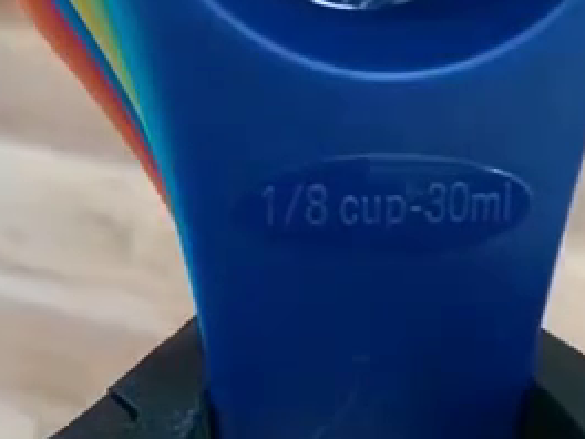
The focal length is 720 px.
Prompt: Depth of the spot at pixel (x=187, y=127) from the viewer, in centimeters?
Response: I'd estimate 6.5 cm.

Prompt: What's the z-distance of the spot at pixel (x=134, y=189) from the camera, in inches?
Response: Roughly 10.3 in.

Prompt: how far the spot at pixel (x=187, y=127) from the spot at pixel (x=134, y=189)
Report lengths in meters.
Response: That's roughly 0.203 m.

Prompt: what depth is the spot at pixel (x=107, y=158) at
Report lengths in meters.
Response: It's roughly 0.264 m from the lens.

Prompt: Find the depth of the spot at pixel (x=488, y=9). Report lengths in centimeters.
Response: Roughly 6.8 cm from the viewpoint.

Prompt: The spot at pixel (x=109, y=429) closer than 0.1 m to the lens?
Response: yes

